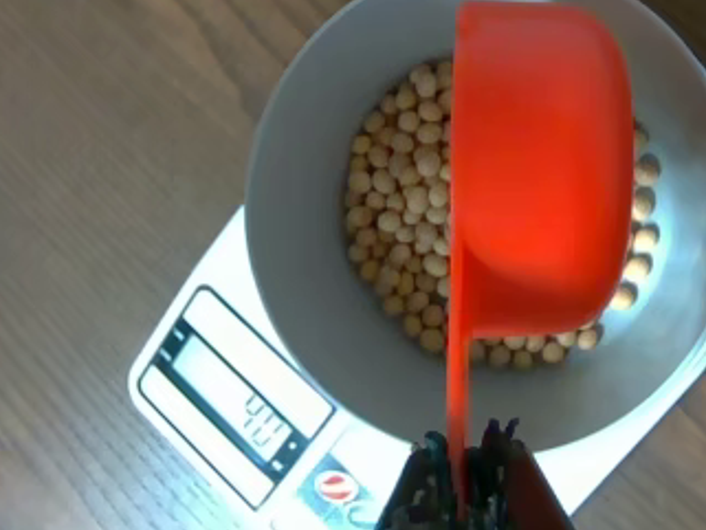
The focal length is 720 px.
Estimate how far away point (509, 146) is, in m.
0.108
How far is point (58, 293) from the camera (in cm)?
29.8
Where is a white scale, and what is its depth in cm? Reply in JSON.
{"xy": [287, 454], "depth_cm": 25.2}
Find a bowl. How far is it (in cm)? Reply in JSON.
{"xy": [390, 31], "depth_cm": 18.6}
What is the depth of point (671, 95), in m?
0.171
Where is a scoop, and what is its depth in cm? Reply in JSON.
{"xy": [539, 91], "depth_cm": 11.0}
